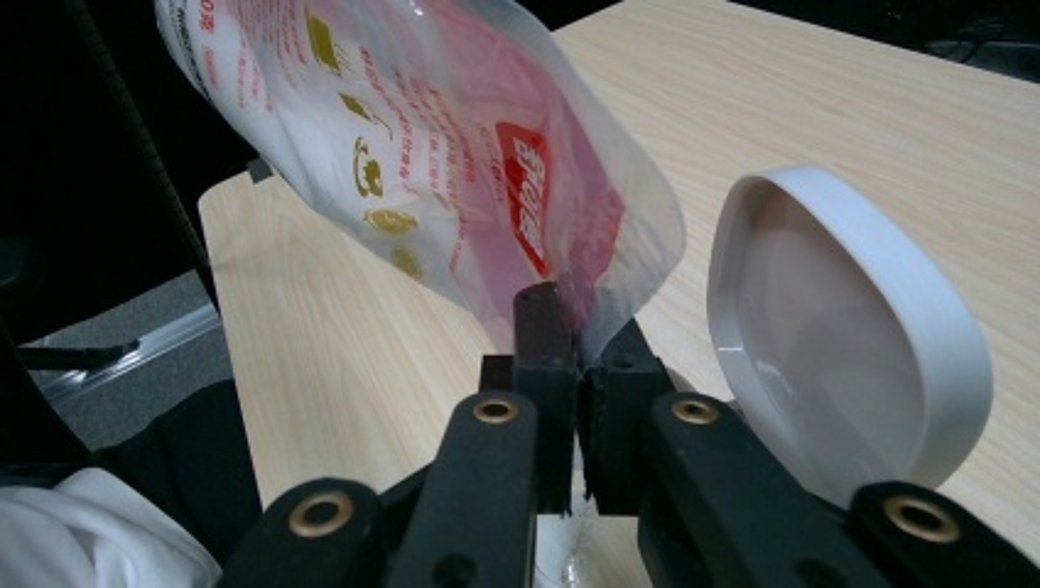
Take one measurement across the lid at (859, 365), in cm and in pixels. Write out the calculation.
True size ≈ 7.4 cm
Opposite edges: (725, 211), (952, 471)
Size in the image = √((952 − 725)² + (471 − 211)²) = 345 px
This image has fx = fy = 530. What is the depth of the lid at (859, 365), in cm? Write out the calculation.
Depth = focal length × true size / size in the image = 530 × 7.4 / 345 = 11.4 cm
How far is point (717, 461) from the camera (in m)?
0.062
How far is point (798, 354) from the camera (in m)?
0.126
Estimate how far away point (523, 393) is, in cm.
8.1
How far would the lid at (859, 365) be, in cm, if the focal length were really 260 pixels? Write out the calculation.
Depth = focal length × true size / size in the image = 260 × 7.4 / 345 = 5.6 cm
